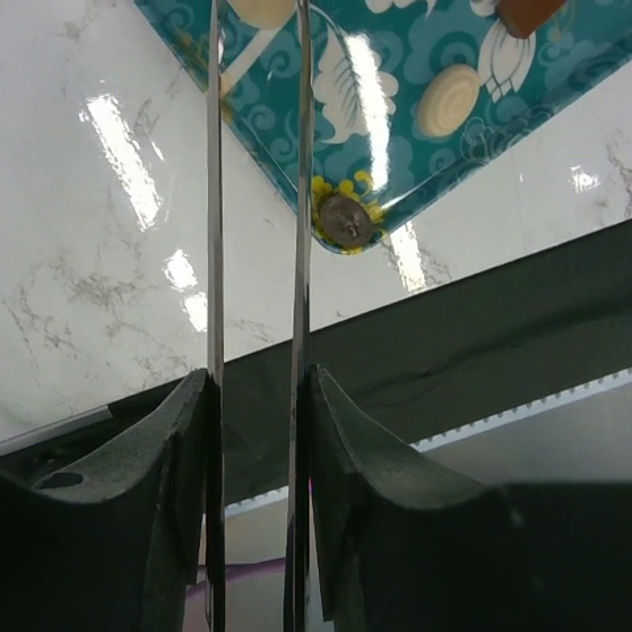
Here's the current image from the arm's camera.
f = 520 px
Going sideways, which direction moves the gripper away from the dark round: right or left?
Answer:
Left.
Along the image's horizontal axis, which side of the teal tray at <379, 49> do the jaws fall on?
Answer:
Left.
quick one: in the image, would the teal tray at <379, 49> go down or up to get to the dark round?
Answer:
Down.
